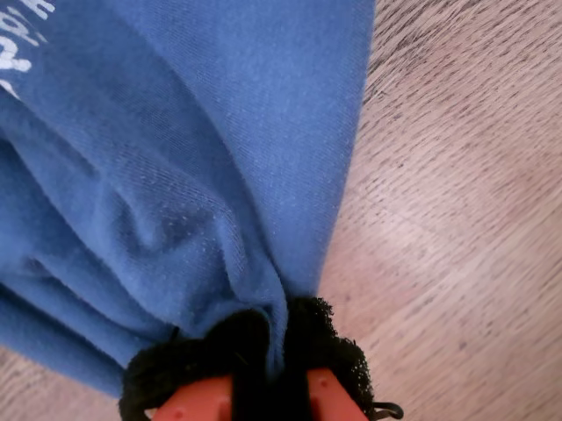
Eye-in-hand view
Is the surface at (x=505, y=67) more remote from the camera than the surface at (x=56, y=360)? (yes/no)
No

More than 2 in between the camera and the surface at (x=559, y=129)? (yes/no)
Yes

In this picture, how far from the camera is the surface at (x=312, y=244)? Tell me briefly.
It's about 4.8 in away.

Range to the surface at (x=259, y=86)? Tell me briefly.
The camera is 4.4 in from the surface at (x=259, y=86).

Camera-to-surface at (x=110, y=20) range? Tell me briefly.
Roughly 4.2 in.

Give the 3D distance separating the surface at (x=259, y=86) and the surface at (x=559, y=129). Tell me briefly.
Looks like 4.9 in.

